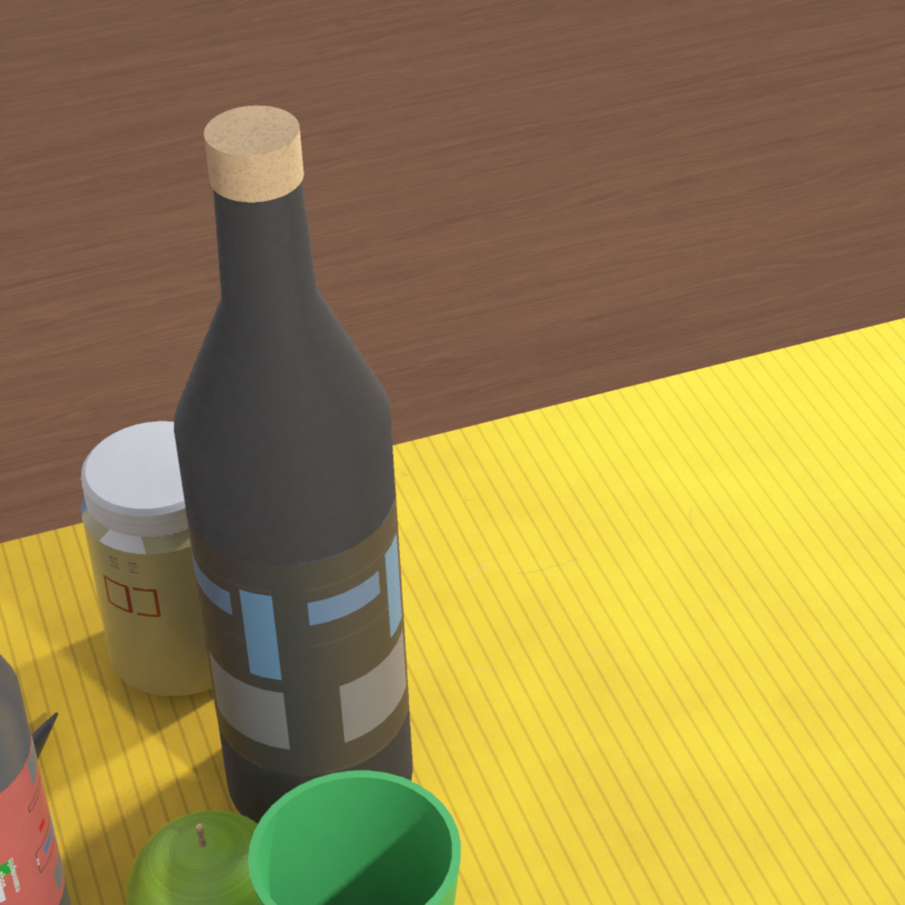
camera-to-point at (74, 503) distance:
195.8 cm
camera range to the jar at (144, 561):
81.8 cm
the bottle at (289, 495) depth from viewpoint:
69.6 cm
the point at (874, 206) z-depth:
230.4 cm
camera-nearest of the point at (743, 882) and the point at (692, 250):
the point at (743, 882)
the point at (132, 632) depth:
84.7 cm
